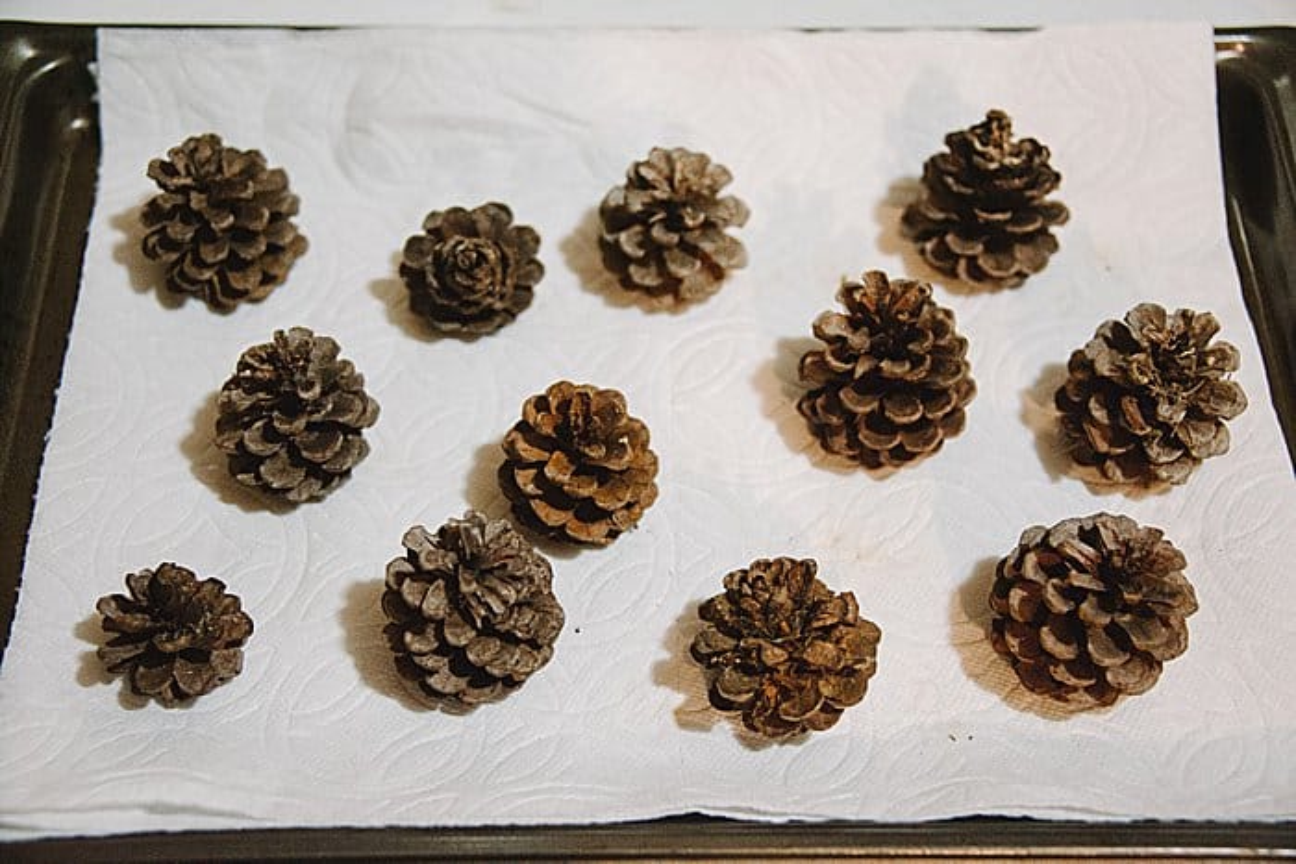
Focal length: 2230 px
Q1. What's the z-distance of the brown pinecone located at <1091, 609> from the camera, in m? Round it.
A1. roughly 0.67 m

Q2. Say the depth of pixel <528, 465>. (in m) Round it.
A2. roughly 0.69 m

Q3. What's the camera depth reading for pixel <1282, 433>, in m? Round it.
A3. roughly 0.74 m

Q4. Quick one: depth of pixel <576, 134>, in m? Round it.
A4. roughly 0.79 m

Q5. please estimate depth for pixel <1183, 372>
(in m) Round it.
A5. roughly 0.70 m

